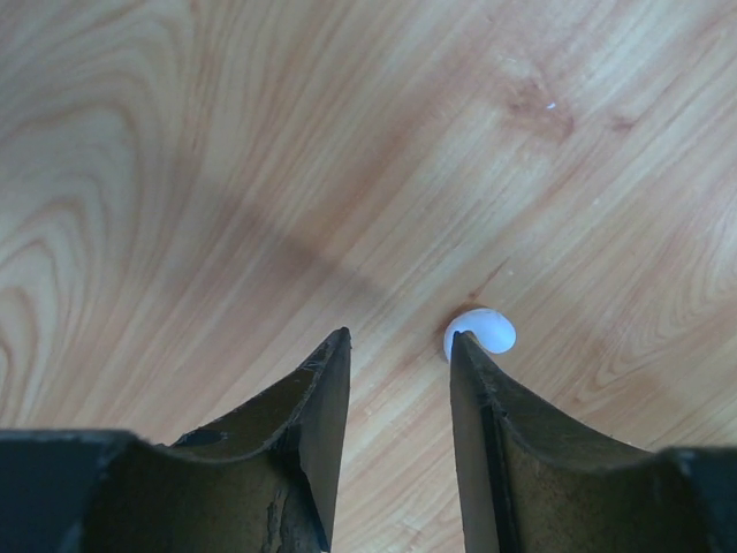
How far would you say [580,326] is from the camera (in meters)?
0.198

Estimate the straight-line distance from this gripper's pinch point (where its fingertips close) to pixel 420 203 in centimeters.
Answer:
4.6

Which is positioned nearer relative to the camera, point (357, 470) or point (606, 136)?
point (606, 136)

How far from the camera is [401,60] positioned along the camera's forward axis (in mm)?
141

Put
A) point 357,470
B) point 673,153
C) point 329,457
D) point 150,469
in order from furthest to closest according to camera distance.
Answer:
1. point 357,470
2. point 673,153
3. point 329,457
4. point 150,469

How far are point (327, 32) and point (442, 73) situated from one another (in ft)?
0.113

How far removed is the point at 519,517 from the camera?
61 millimetres

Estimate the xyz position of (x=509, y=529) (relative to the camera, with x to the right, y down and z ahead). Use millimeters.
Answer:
(19, 35, 66)

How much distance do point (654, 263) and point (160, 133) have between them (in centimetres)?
17.9

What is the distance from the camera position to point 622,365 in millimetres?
212

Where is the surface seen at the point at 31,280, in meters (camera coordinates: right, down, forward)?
(-0.104, 0.001, 0.161)

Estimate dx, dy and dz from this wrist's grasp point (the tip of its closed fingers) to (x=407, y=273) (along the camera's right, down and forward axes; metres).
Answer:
(0.004, -0.020, 0.027)

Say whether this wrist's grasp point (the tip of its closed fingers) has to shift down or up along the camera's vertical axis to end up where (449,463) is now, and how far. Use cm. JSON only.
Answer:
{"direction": "down", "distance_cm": 6.8}

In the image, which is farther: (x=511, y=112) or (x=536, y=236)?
(x=536, y=236)

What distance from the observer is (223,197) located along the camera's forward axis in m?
0.155

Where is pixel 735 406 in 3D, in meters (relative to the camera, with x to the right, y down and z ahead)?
(0.186, 0.066, 0.236)

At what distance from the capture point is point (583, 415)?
22.4 centimetres

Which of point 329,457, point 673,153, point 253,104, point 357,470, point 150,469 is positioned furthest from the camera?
point 357,470

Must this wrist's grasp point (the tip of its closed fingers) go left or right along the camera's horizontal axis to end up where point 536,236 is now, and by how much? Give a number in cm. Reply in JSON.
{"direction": "right", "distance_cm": 5.0}

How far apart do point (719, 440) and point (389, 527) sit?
179mm

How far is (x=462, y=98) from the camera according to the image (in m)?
0.148

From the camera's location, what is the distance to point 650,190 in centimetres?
17.1

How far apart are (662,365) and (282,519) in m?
0.210

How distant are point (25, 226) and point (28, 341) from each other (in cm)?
4.2

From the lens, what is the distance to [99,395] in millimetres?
185

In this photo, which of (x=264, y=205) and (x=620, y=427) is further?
(x=620, y=427)

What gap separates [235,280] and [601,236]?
131 mm
